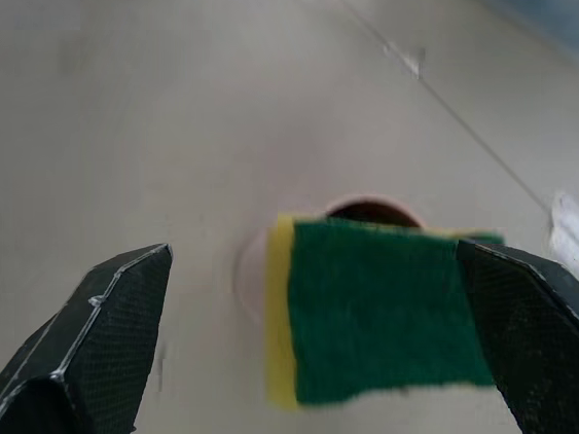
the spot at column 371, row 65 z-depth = 335 millimeters.
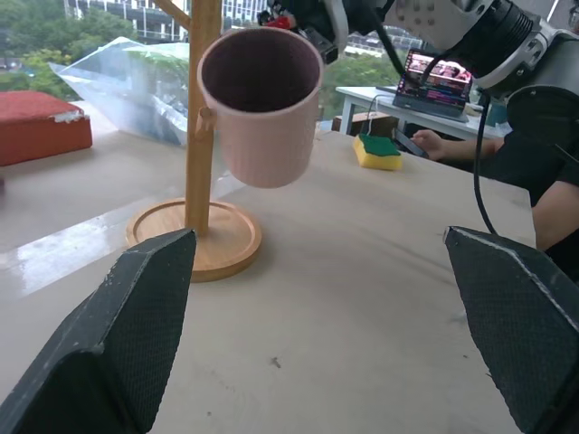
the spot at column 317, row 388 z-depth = 219 millimeters.
